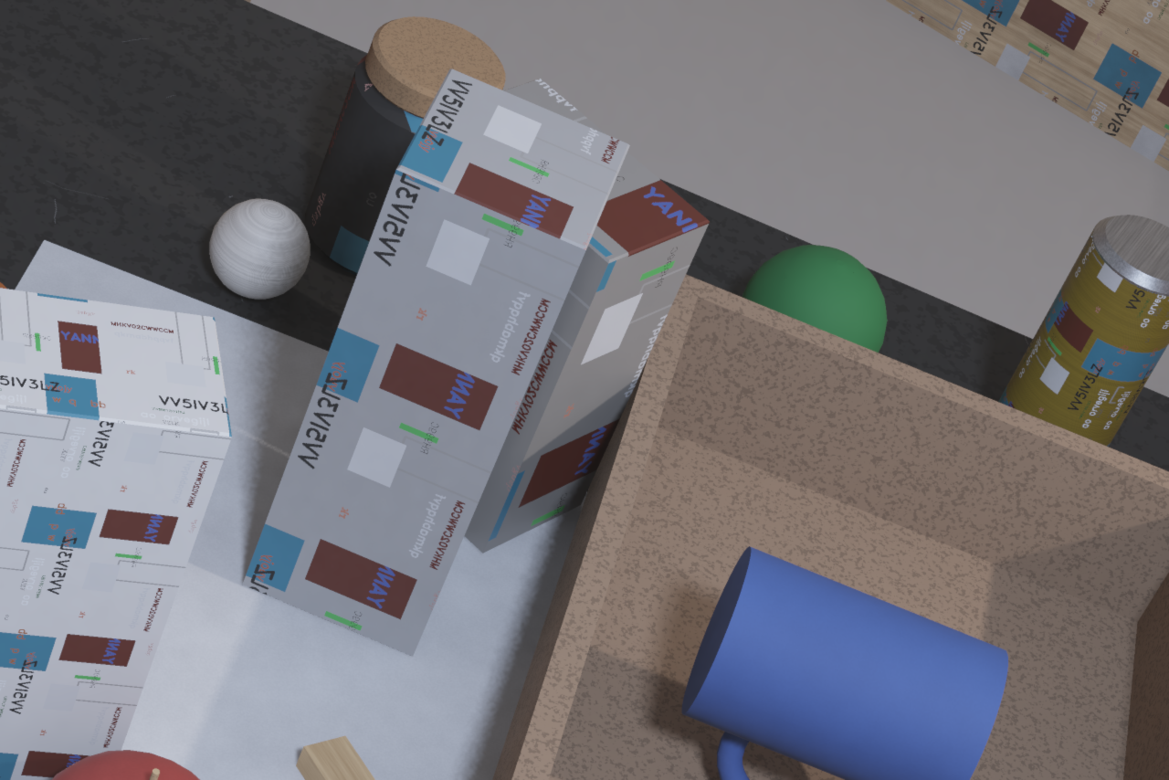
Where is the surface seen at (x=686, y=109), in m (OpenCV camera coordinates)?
(0.108, -0.298, 3.328)

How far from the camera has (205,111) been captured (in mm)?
1440

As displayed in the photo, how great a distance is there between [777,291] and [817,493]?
0.303 ft

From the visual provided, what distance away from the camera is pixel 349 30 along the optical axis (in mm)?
3227

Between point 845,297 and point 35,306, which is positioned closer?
point 35,306

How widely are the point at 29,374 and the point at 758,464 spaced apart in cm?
47.3

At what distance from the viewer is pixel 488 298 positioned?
1.11m

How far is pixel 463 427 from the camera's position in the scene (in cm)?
114.5

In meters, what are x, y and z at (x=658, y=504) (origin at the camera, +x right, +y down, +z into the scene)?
(0.032, 0.049, 1.329)

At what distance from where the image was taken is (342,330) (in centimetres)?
113.2

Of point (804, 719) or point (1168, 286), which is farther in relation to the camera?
point (1168, 286)

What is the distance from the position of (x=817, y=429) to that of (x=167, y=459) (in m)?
0.44

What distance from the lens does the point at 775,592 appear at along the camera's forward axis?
3.770 ft

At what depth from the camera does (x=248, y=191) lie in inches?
55.34

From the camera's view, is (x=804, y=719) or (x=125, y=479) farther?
(x=804, y=719)

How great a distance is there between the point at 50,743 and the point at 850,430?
426 millimetres

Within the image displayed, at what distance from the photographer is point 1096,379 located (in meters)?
1.38

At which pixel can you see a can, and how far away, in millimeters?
(1100, 332), 1363 millimeters
